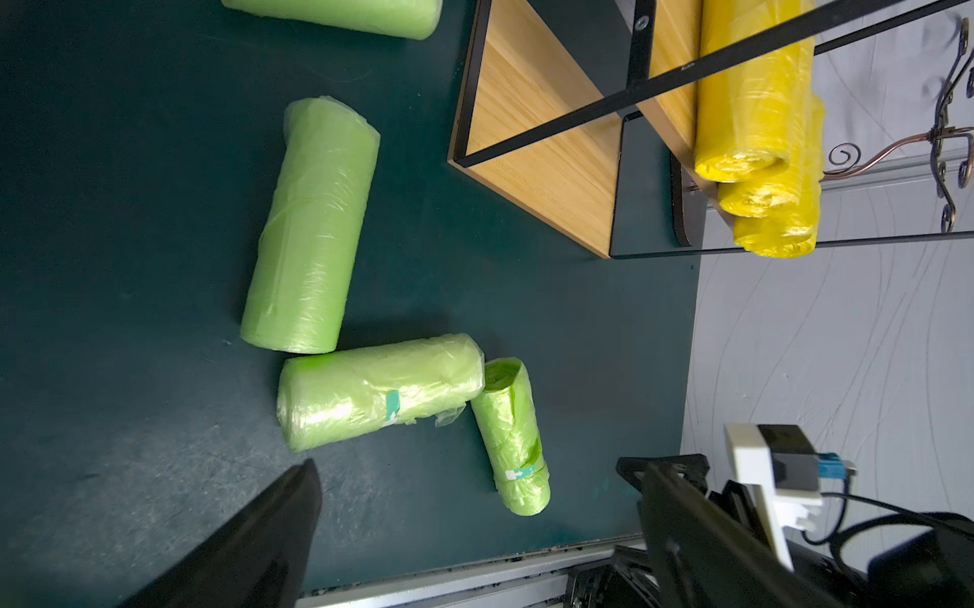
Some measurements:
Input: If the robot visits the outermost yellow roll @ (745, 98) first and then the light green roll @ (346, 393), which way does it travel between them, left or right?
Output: Left
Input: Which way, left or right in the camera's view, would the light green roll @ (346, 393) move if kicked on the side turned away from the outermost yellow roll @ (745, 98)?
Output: Right
